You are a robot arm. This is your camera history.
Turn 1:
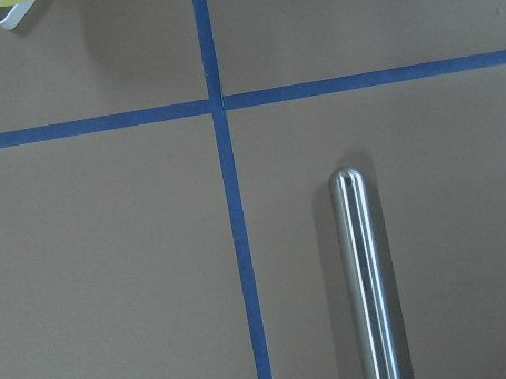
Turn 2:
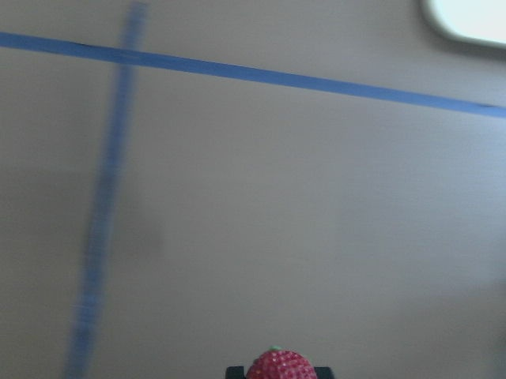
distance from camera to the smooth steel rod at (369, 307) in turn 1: 0.344 m.
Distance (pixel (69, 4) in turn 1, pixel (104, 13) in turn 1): 0.024 m.
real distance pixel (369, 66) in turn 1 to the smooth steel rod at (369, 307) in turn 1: 0.166 m.
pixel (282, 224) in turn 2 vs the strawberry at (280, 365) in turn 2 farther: Pixel (282, 224) in turn 2.
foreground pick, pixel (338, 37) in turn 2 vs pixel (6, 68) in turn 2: Pixel (6, 68) in turn 2.
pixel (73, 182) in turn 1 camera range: 0.358 m.
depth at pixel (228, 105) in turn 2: 0.269 m.
